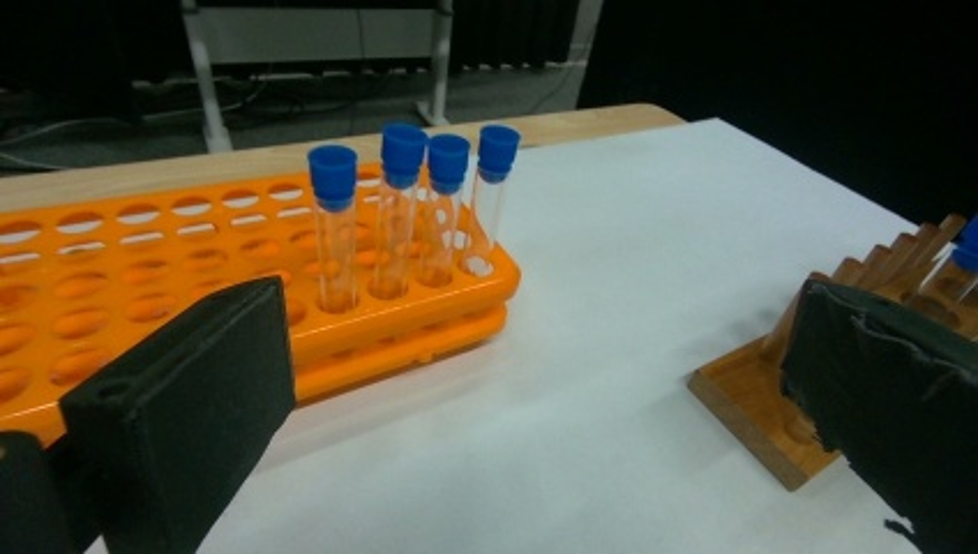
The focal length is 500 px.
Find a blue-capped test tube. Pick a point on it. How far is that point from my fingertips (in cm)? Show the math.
Where the fingertips would meet: at (531, 311), depth ≈ 11.4 cm
Blue-capped test tube: at (404, 139), depth ≈ 17.6 cm
Ahead = object depth - fingertip depth = 17.6 - 11.4 = 6.2 cm
Right of the fingertips ≈ -3.9 cm
Down from the fingertips ≈ -5.6 cm
Distance = sqrt(ahead^2 + right^2 + down^2) = sqrt(6.2^2 + (-3.9)^2 + (-5.6)^2) = 9.2 cm
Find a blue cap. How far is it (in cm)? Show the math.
Position in the image: (330, 158)
Edge pixels: (332, 146), (332, 211)
Apparent size = 211 - 146 = 65 px
Real size ≈ 2.2 cm
Distance from the camera = focal length * real size / apparent size = 500 * 2.2 / 65 = 16.9 cm
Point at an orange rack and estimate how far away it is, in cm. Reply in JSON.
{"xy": [109, 261], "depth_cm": 21.2}
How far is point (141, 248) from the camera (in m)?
0.222
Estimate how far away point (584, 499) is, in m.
0.213
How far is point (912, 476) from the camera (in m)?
0.063
